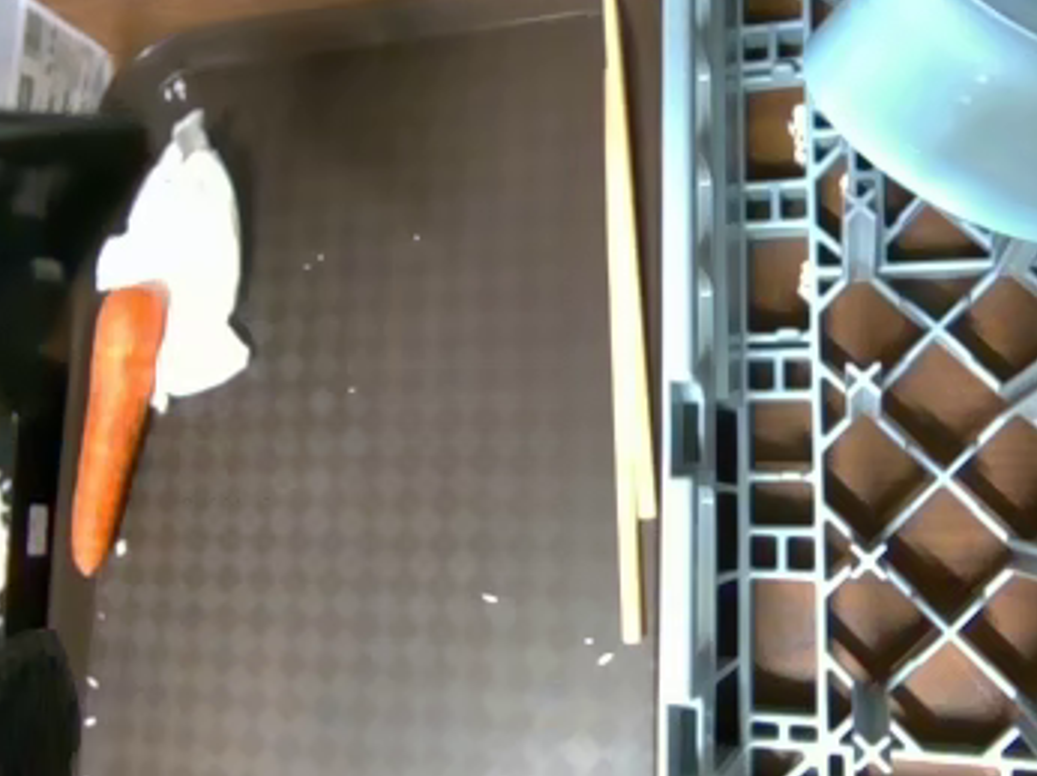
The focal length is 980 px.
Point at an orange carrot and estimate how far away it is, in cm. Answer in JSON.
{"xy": [133, 310], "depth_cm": 45.2}
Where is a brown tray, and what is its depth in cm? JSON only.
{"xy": [367, 687], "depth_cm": 41.4}
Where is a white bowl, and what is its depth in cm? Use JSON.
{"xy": [999, 73], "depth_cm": 26.0}
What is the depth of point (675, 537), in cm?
28.8
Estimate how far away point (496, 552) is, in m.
0.406
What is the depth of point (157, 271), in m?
0.459
